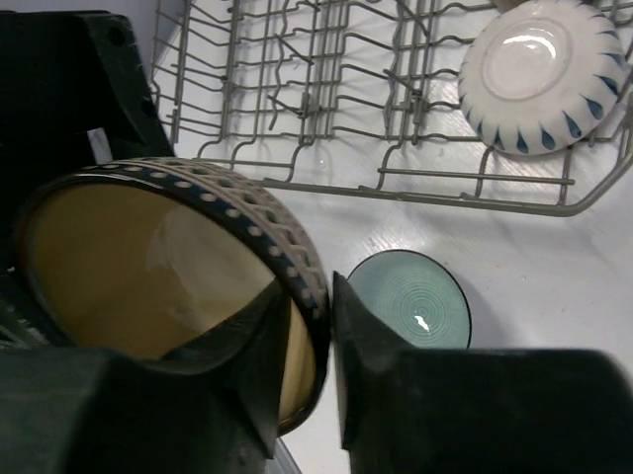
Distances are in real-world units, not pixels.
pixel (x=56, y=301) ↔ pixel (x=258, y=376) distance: 12 centimeters
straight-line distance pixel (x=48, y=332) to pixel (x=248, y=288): 8 centimeters
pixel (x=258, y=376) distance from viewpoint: 7 centimeters
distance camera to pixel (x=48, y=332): 14 centimeters
